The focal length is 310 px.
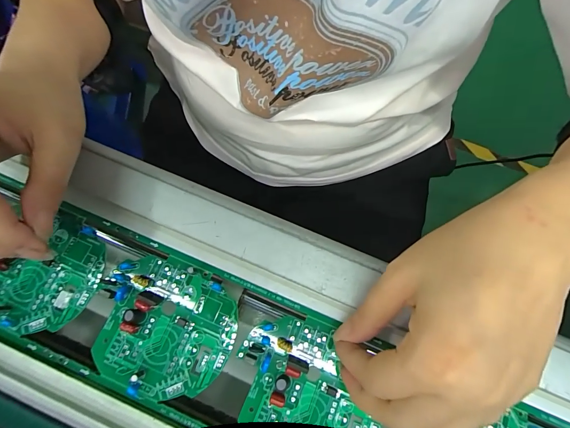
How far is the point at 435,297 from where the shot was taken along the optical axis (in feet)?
0.461

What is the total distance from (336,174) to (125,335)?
0.830 ft

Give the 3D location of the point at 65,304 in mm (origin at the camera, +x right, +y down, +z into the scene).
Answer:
(-146, 60, 208)

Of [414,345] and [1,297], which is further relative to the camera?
[1,297]

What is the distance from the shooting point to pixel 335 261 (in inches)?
8.32

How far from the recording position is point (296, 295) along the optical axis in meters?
0.212

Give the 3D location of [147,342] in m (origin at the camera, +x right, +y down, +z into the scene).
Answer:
(-0.090, 0.085, 0.206)

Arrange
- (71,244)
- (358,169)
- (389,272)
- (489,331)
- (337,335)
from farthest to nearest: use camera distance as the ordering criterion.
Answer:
(358,169), (71,244), (337,335), (389,272), (489,331)

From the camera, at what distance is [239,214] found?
220 millimetres

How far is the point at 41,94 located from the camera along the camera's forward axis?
0.184 m

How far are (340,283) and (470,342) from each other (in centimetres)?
9.1

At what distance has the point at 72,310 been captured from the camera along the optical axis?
0.686 feet

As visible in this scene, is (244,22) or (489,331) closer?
(489,331)

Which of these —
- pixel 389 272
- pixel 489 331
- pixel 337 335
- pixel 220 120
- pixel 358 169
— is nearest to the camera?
pixel 489 331

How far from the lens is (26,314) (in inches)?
8.11

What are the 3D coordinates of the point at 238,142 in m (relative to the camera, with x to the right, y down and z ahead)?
(-0.048, -0.073, 0.320)

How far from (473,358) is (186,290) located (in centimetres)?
16.9

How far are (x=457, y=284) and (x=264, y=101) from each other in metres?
0.174

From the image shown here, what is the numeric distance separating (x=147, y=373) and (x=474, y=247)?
0.204 meters

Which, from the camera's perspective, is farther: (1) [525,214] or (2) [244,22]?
(2) [244,22]

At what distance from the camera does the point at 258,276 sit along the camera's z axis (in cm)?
21.3

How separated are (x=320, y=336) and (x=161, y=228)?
0.132 m

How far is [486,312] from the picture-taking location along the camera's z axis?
5.12 inches
